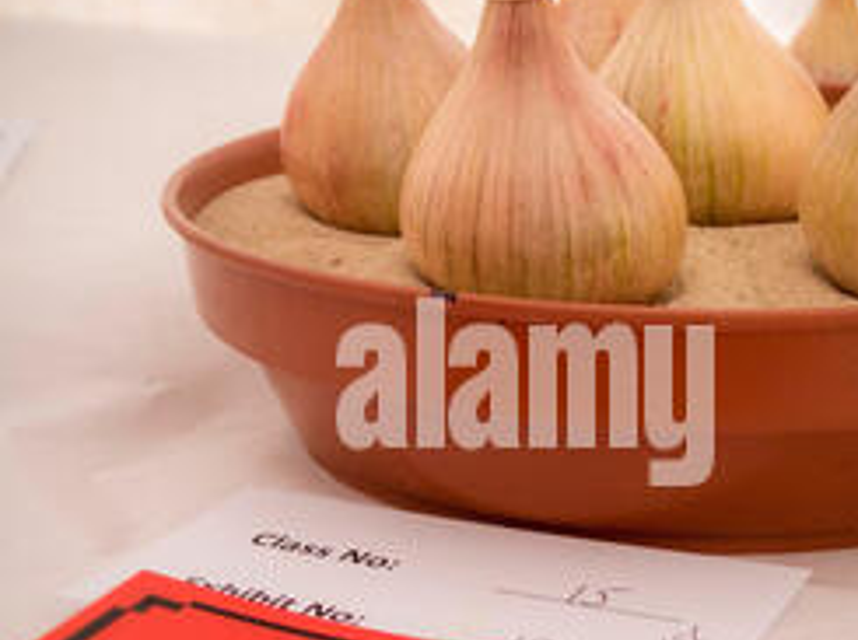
3D dist the spot at pixel x=586, y=627 to the white paper form near x=474, y=582:
2.4 centimetres
range to the white paper form near x=474, y=582:
43.0 centimetres
depth at the spot at pixel x=562, y=180:
42.5 centimetres
depth to the spot at pixel x=586, y=627:
41.4 centimetres
the spot at pixel x=730, y=466 camera depth:
42.9 centimetres
the spot at pixel x=383, y=54 range from camera:
47.6 centimetres
the spot at pixel x=383, y=54 to the spot at pixel x=730, y=466 straight line:
10.2 centimetres
